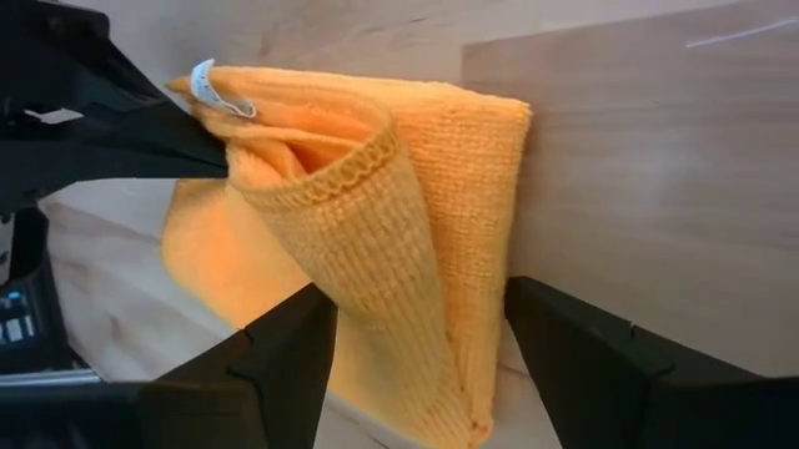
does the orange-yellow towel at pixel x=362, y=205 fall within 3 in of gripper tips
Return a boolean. True
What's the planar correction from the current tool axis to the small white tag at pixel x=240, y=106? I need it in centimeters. 5.7 cm to the left / 4.7 cm up.
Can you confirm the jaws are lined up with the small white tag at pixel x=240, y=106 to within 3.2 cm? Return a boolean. False
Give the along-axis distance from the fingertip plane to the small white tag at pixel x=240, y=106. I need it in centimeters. Approx. 2.8 cm.
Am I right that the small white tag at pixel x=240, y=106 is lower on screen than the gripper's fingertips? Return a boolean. False.
